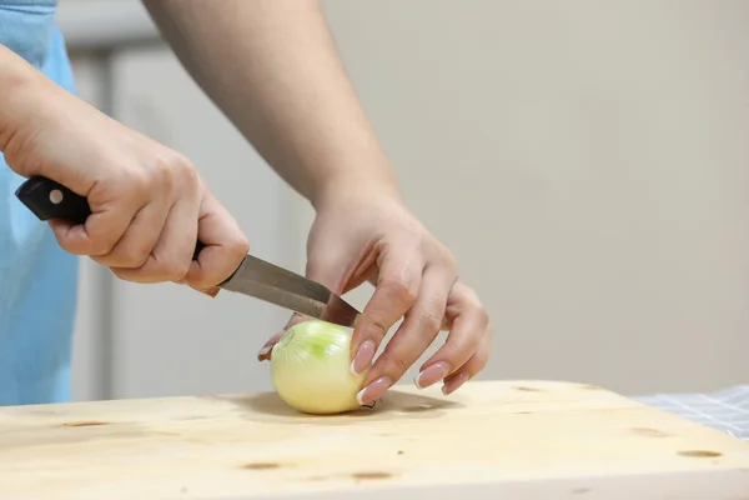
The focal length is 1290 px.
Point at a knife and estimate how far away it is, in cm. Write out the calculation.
Pixel: (242, 276)
Edge pixels: (18, 189), (357, 316)
Apparent size = sqrt((357 - 18)^2 + (316 - 189)^2) = 362 px
Actual size ≈ 23.5 cm
Distance = focal length * actual size / apparent size = 1290 * 23.5 / 362 = 83.7 cm
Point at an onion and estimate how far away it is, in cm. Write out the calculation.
Pixel: (316, 369)
Edge pixels: (292, 326), (338, 413)
Apparent size = sqrt((338 - 292)^2 + (413 - 326)^2) = 98 px
Actual size ≈ 6.3 cm
Distance = focal length * actual size / apparent size = 1290 * 6.3 / 98 = 82.9 cm
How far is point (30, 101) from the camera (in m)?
0.683
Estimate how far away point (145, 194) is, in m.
0.702
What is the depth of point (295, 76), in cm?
93.1
